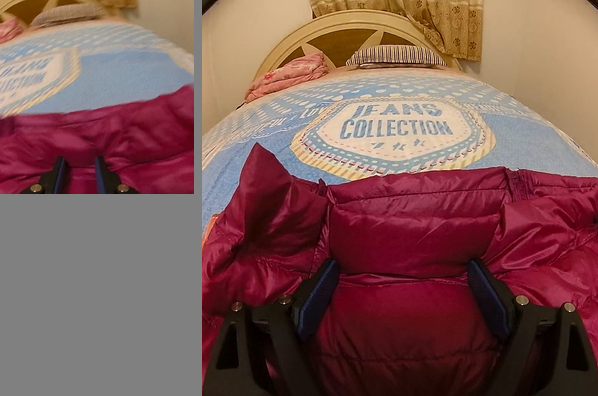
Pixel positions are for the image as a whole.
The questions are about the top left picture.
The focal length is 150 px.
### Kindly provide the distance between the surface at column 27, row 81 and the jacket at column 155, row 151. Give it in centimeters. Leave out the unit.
30.8

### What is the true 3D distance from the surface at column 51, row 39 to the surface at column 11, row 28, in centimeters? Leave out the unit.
79.3

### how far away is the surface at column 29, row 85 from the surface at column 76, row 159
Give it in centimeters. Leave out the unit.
23.6

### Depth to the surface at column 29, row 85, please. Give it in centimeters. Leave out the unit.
30.1

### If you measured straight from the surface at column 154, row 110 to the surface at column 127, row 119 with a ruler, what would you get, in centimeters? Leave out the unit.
3.3

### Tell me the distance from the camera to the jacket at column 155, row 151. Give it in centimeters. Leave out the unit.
12.8

